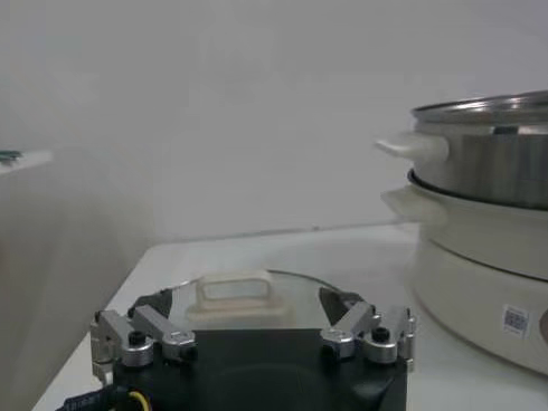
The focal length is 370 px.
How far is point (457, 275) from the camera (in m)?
0.34
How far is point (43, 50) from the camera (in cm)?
64.8
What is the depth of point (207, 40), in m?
0.63
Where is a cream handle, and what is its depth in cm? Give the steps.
Location: (419, 147)
Opposite edges: (378, 147), (449, 147)
Size in the image = 449 - 378 = 71 px
Real size ≈ 6.4 cm
Distance = focal length * real size / size in the image = 370 * 6.4 / 71 = 33.4 cm
